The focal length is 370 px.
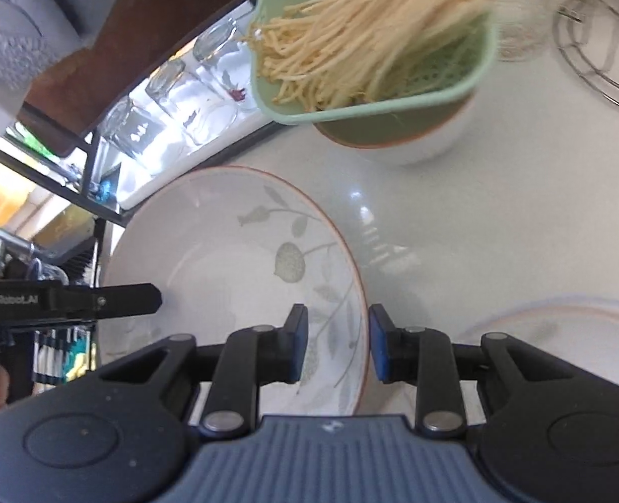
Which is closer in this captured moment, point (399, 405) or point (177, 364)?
point (177, 364)

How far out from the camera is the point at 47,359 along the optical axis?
19.55 inches

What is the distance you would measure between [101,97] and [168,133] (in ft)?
0.299

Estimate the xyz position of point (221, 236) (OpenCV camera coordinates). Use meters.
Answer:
(-0.047, -0.008, 0.192)

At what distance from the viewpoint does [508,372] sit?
7.0 cm

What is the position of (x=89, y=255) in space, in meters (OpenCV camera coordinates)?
(-0.319, 0.011, 0.468)

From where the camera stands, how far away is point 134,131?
0.361 metres

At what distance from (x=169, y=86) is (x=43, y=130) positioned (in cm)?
17.8

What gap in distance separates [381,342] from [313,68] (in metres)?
0.149

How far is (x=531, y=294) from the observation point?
181mm

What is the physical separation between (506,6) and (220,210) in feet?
0.767

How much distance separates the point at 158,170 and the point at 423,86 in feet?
1.058

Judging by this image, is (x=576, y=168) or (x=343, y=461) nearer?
(x=343, y=461)

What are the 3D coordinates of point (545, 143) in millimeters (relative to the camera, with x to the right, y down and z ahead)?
(156, -69, 200)

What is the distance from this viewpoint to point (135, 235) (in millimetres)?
194

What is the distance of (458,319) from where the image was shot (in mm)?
199

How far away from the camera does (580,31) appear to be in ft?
0.651

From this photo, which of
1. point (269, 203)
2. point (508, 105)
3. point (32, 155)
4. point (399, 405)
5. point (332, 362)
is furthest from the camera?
point (32, 155)

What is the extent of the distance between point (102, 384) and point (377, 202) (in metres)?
0.216

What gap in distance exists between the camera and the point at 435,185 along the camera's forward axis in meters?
0.232

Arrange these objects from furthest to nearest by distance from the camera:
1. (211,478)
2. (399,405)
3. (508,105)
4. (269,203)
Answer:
(508,105), (399,405), (269,203), (211,478)

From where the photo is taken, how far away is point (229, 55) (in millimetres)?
305

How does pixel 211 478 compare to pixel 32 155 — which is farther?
pixel 32 155
